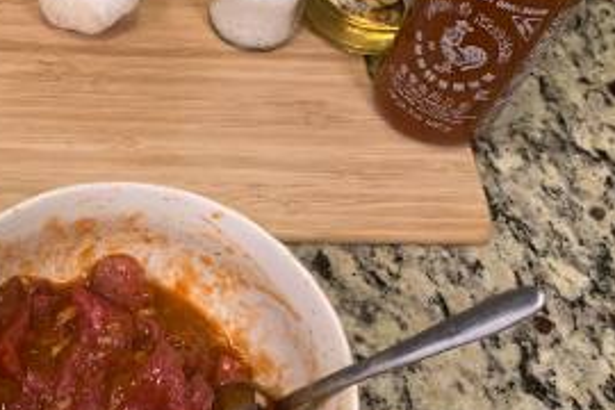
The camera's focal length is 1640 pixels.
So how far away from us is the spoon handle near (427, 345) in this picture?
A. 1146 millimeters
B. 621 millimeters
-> B.
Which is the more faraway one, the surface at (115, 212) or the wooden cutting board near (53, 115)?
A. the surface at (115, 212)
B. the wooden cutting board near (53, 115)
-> B.
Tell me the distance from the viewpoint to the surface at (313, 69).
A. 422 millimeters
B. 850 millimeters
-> B.
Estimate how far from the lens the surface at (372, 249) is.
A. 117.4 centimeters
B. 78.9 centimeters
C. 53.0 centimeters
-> B.
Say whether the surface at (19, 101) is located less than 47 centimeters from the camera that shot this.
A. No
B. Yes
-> A.
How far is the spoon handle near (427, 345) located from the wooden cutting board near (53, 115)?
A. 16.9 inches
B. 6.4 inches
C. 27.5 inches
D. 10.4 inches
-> D.
